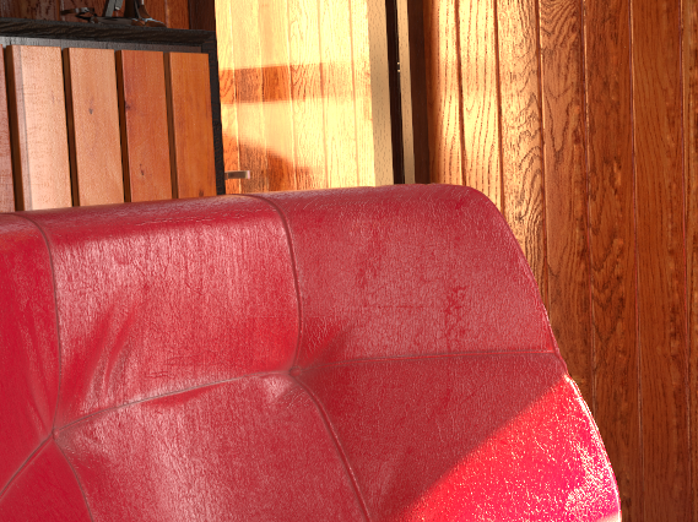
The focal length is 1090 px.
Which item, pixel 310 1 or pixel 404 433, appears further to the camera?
pixel 310 1

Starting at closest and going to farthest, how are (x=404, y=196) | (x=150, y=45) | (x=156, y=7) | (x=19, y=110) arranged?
(x=404, y=196) < (x=19, y=110) < (x=150, y=45) < (x=156, y=7)

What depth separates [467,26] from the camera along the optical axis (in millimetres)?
2651

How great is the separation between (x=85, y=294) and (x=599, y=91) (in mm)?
1827

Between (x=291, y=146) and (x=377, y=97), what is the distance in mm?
308

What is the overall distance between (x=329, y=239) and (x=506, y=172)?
171cm

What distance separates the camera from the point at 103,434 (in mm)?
831

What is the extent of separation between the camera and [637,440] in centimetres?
246

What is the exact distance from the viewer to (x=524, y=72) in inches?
101

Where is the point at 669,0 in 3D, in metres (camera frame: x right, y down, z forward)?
(0.68, -0.56, 2.28)

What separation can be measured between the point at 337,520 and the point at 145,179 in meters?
0.95

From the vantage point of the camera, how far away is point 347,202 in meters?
0.98

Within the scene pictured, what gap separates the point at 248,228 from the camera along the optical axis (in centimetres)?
93

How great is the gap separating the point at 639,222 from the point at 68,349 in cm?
181

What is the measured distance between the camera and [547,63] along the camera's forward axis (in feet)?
8.22

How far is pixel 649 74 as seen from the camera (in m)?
2.33

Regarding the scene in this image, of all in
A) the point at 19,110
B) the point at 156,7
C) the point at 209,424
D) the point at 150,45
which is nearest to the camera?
the point at 209,424

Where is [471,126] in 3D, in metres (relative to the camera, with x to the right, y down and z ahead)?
(0.30, -0.33, 2.68)

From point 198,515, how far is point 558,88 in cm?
182

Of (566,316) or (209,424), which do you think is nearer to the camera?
(209,424)

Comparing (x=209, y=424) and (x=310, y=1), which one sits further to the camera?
(x=310, y=1)

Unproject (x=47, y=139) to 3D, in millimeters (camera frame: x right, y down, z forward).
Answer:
(-446, -181, 1629)

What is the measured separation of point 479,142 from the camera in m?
2.67
